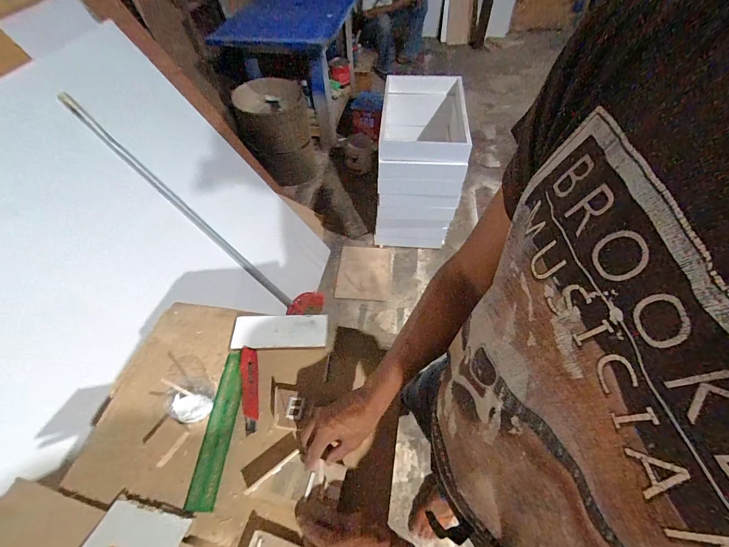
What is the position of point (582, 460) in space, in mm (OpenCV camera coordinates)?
(144, 123, 215)

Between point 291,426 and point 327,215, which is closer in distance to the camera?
point 291,426

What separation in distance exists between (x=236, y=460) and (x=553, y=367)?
1.754 ft

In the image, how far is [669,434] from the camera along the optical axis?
16.0 centimetres

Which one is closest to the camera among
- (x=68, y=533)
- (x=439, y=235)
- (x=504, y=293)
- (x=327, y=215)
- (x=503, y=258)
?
(x=504, y=293)

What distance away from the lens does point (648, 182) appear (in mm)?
169

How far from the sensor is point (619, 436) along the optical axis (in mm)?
185

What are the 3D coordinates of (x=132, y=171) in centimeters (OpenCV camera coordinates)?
(-74.7, -32.9, 105.1)

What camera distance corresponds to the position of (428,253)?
6.290 feet

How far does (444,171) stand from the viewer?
58.84 inches

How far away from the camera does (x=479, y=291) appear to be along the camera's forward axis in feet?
1.315

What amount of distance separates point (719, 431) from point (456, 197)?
1.503 metres

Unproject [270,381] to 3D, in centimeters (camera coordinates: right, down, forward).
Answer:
(-18.2, 20.8, 62.8)

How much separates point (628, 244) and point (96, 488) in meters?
0.766

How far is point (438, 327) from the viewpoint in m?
0.440

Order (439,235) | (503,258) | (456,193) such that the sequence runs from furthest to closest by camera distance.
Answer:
(439,235) → (456,193) → (503,258)

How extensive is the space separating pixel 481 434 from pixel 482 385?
4.8 cm

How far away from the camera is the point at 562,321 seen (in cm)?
22.0

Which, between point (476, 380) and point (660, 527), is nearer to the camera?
point (660, 527)

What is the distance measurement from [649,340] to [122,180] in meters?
1.317

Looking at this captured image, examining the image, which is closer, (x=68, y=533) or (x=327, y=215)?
(x=68, y=533)

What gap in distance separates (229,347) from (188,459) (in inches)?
8.03

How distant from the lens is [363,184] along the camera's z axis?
2596mm
